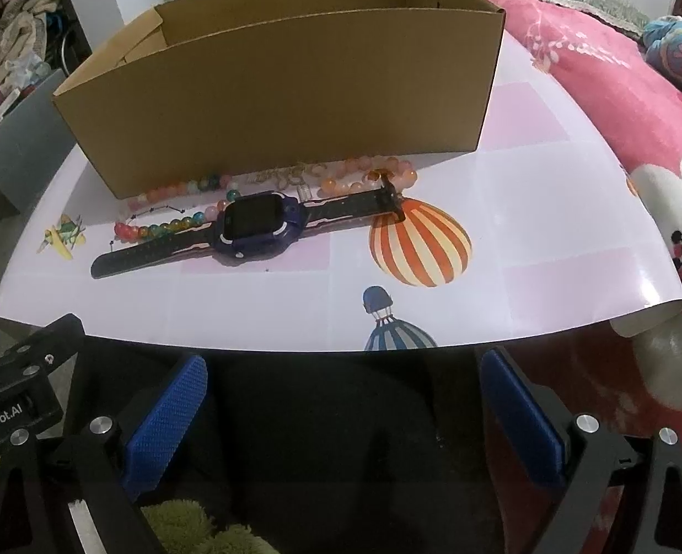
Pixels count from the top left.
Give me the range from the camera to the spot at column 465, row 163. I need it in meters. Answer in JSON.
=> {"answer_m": 0.222}
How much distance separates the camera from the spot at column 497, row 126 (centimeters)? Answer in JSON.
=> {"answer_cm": 23.7}
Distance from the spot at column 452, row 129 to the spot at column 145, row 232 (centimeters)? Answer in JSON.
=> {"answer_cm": 22.9}
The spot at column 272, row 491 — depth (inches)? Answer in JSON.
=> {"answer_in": 5.5}
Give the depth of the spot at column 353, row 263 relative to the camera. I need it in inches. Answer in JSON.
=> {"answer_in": 7.5}
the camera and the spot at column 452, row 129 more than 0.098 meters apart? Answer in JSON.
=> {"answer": true}
